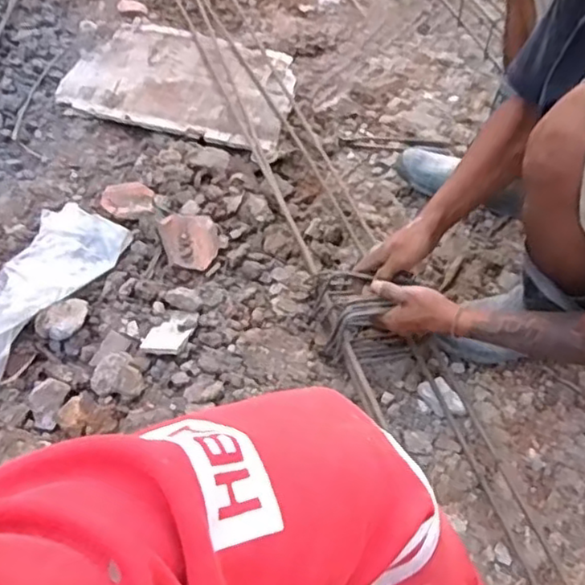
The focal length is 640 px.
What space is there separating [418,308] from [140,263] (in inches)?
18.60

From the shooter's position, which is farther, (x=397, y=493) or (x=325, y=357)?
(x=325, y=357)

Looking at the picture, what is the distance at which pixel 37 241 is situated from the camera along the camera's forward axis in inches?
40.57

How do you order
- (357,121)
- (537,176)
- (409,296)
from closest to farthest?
(537,176)
(409,296)
(357,121)

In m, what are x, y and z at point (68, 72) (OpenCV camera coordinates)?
(-0.456, -0.440, 1.365)

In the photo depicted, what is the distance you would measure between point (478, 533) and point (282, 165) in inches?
29.94

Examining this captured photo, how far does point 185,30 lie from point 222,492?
150.9 cm

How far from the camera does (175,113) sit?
1314 mm

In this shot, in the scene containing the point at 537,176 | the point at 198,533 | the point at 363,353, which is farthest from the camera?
the point at 363,353

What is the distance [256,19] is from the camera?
1.64 meters

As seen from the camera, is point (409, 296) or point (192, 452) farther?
point (409, 296)

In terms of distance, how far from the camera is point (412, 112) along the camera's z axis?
1457 mm

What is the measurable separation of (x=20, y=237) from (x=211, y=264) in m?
0.31

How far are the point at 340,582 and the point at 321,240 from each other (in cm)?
87.9

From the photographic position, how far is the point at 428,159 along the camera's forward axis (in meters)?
1.21

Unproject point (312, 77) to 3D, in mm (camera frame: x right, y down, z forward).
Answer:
(43, -477, 1529)

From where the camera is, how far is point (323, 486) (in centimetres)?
25.6

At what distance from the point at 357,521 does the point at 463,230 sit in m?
0.98

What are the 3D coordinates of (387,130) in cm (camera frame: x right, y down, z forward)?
(19.7, -33.0, 139.7)

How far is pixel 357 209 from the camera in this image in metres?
1.16

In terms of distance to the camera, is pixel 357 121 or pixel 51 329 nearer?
pixel 51 329

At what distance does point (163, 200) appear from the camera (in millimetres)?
1137

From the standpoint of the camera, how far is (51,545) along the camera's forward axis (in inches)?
6.88
